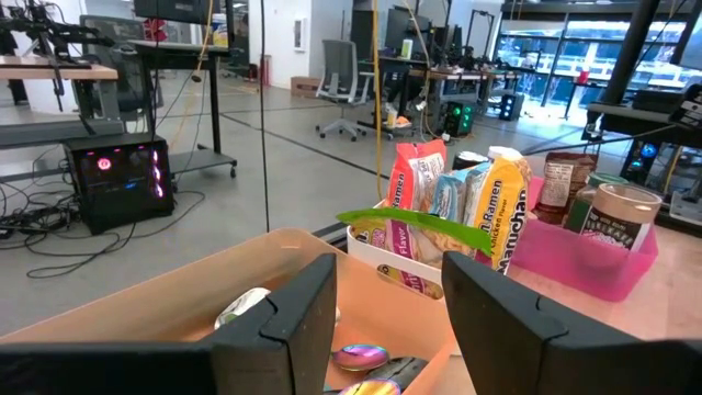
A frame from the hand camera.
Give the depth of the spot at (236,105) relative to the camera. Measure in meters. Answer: about 5.05 m
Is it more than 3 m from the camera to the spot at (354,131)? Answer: yes
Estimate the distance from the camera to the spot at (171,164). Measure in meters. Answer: about 2.59 m
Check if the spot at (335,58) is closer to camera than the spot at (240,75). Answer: yes
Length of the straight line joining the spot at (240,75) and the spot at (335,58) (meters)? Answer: about 3.19 m
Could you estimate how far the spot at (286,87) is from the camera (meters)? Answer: about 6.62 m
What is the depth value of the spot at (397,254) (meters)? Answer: about 0.29 m
